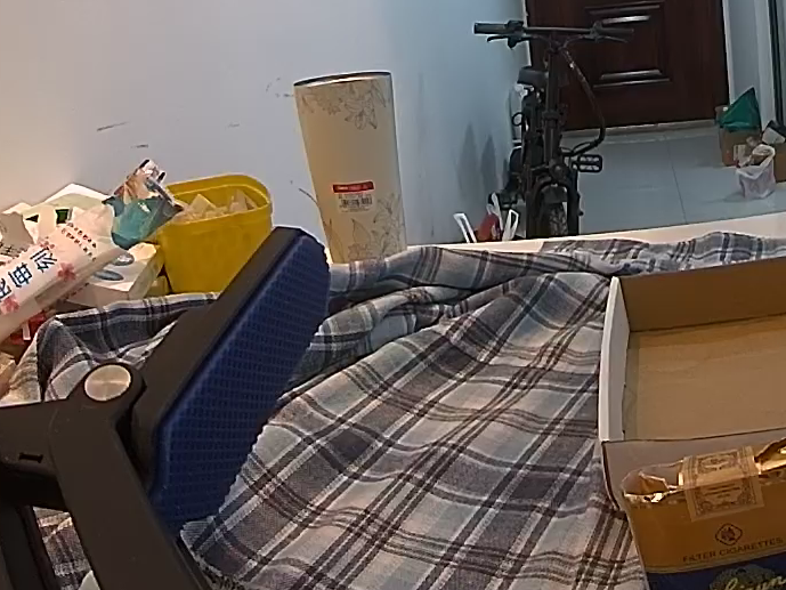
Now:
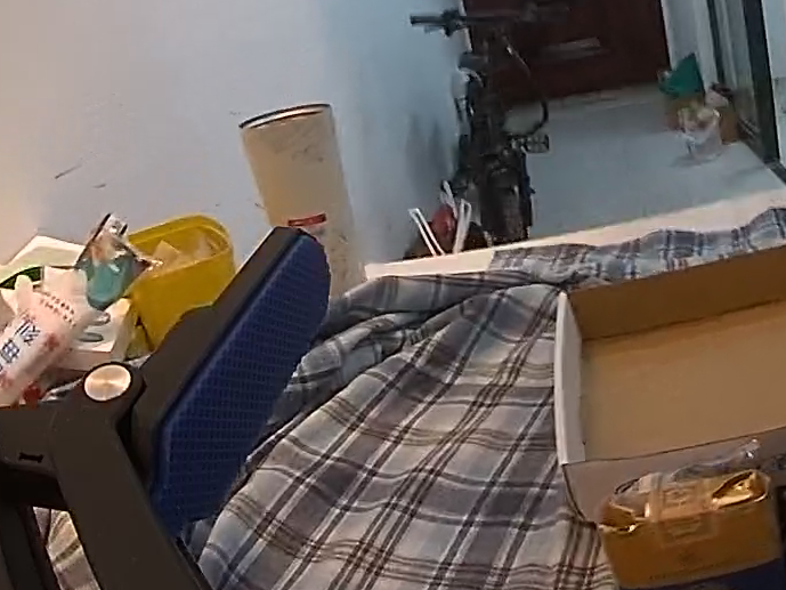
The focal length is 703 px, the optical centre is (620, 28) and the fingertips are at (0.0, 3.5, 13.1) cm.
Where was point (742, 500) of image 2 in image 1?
out of view
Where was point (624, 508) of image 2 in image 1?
[654, 477]
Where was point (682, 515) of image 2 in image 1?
[720, 480]
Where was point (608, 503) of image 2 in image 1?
[637, 474]
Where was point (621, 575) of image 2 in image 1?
[648, 556]
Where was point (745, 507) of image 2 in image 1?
out of view
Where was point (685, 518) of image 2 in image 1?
[723, 484]
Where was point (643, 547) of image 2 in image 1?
[674, 519]
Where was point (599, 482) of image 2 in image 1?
[636, 462]
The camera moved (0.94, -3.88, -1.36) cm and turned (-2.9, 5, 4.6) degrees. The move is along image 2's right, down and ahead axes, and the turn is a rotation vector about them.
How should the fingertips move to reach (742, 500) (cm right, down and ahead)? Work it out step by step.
Match in image 1: out of view, so can't triangulate
Depth by eye ≈ 17.9 cm
Right of the camera ≈ 3.8 cm
Down from the camera ≈ 14.5 cm
Offset = (right, down, depth) − fingertips = (3.8, 14.5, 17.9) − (0.0, 3.5, 13.1) = (3.8, 11.0, 4.8) cm
Between the fingers? no
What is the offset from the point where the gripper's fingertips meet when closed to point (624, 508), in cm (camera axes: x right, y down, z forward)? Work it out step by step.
Match in image 1: (654, 477)
Lens distortion: too large to triangulate
Depth by eye ≈ 18.7 cm
Right of the camera ≈ 0.1 cm
Down from the camera ≈ 15.3 cm
Offset = (right, down, depth) − fingertips = (0.1, 15.3, 18.7) − (0.0, 3.5, 13.1) = (0.1, 11.8, 5.6) cm
Between the fingers? no
